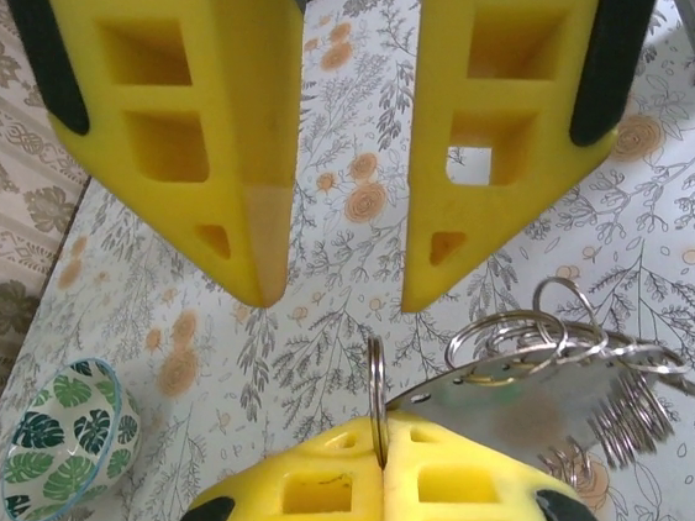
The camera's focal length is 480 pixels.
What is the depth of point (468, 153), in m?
0.381
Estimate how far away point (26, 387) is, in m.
0.514
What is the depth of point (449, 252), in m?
0.070
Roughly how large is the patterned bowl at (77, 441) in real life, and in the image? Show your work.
True size ≈ 12.3 cm
Edges: (5, 509), (124, 389)
Apparent size = √((124 - 5)² + (509 - 389)²) = 169 px
